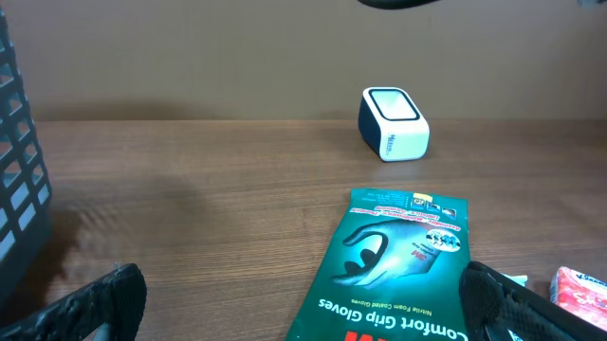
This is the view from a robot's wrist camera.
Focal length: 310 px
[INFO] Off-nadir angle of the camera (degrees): 58°
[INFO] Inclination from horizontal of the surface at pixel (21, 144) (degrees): 85°
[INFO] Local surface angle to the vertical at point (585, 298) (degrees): 82°
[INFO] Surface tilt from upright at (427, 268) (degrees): 82°
